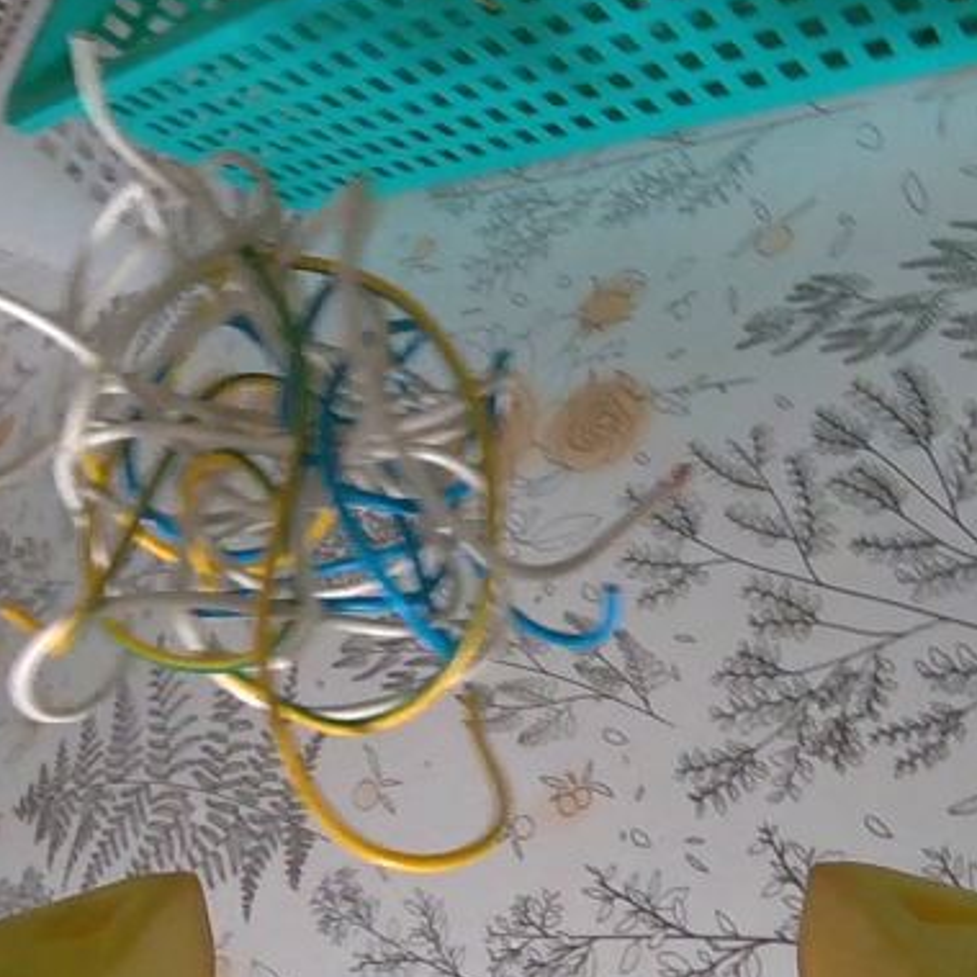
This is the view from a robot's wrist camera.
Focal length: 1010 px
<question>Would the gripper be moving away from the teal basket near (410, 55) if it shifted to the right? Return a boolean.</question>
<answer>true</answer>
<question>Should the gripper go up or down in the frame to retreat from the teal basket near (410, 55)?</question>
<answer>down</answer>
